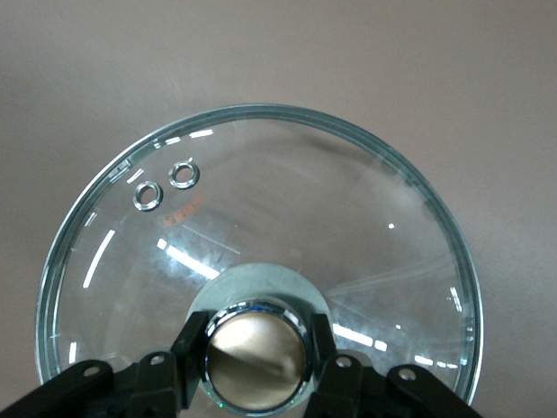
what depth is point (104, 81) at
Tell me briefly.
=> Around 26.6 cm.
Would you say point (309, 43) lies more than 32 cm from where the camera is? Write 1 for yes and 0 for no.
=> 0
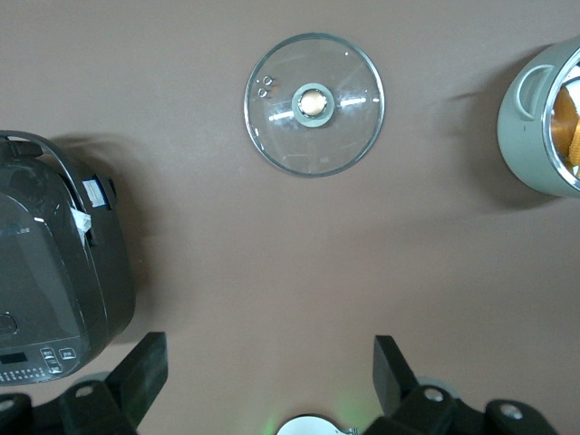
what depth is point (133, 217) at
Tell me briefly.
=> Around 66.6 cm.
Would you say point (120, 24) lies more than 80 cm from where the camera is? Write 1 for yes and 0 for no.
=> 0
